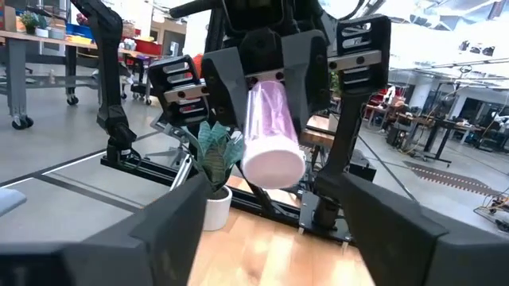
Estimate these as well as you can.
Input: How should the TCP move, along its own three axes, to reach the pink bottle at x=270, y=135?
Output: Left 0.3cm / up 1.8cm / forward 1.3cm.
